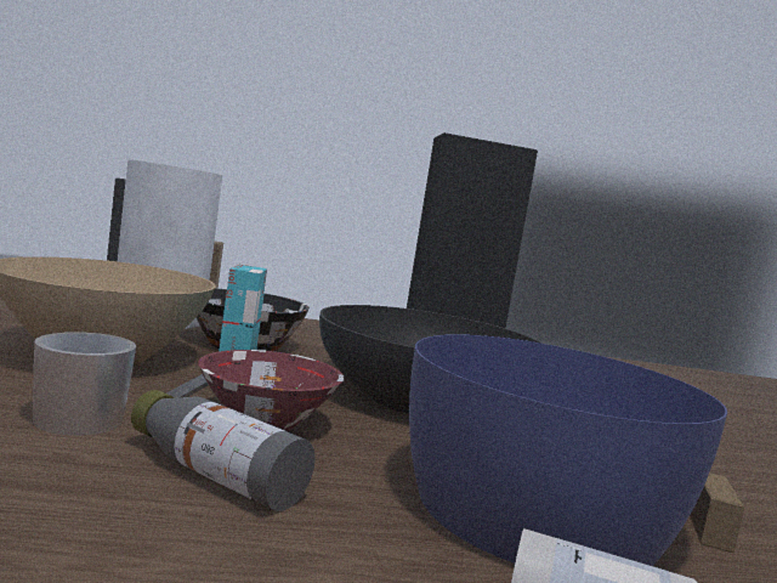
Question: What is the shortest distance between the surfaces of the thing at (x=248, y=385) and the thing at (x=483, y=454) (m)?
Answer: 0.066 m

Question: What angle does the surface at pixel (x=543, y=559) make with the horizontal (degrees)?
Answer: 28°

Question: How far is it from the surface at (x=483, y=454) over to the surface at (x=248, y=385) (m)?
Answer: 0.184 m

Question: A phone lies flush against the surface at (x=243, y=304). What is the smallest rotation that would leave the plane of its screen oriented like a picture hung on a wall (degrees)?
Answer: 0°

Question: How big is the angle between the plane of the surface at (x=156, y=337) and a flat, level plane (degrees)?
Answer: 51°

